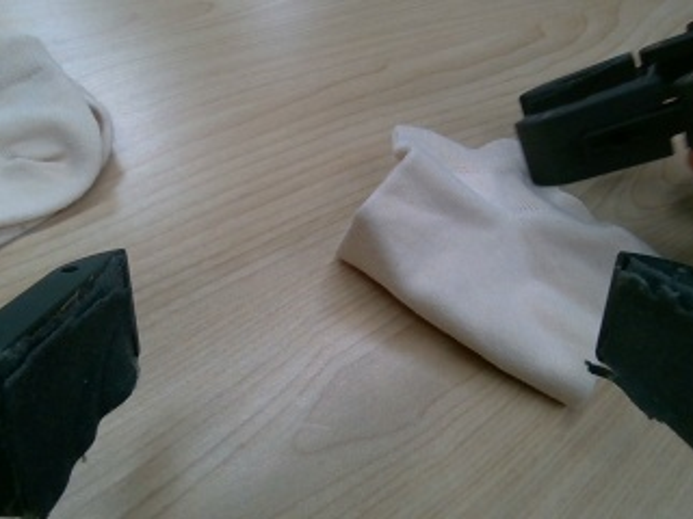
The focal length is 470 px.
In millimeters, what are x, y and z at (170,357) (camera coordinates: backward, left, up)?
(-123, 47, -26)

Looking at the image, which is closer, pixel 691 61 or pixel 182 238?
pixel 182 238

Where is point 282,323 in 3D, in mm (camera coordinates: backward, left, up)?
(-136, 19, -19)

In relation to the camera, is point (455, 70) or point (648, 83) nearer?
point (648, 83)

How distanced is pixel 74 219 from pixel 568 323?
0.154 meters

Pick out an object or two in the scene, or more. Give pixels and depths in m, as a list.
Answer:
- folded sock (488,264): 0.148 m

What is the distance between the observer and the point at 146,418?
0.112 m

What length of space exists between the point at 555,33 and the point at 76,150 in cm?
29.2

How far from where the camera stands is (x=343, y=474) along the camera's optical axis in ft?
0.372

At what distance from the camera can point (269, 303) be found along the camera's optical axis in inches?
5.51

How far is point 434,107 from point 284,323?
14.1 cm

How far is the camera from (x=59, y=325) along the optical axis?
6.5cm

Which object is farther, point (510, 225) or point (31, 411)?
point (510, 225)

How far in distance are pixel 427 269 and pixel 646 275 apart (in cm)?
6.8

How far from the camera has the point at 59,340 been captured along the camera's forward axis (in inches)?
2.50

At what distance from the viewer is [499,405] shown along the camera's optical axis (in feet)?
0.436

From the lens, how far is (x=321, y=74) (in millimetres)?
226

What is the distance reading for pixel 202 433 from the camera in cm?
11.3
